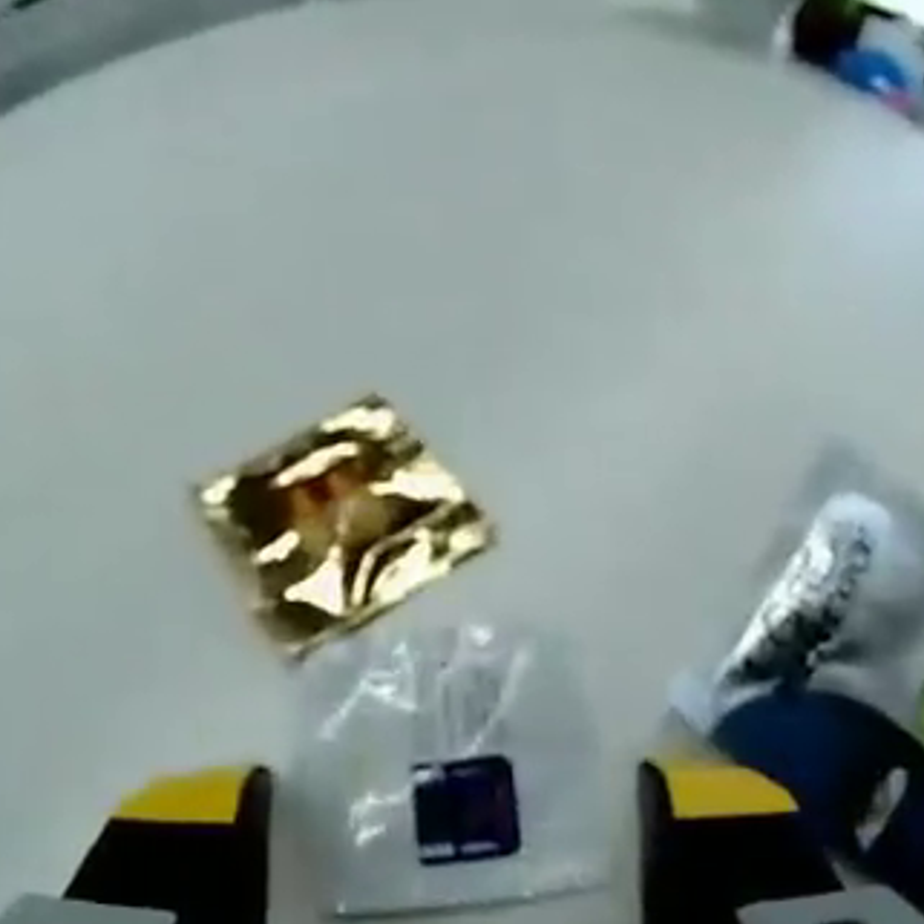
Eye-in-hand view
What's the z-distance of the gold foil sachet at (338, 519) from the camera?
I'd say 15.9 cm.
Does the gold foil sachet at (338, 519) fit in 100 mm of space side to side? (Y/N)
Y
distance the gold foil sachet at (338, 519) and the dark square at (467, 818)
About 8.2 cm apart.
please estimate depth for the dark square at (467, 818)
Roughly 11.6 cm.
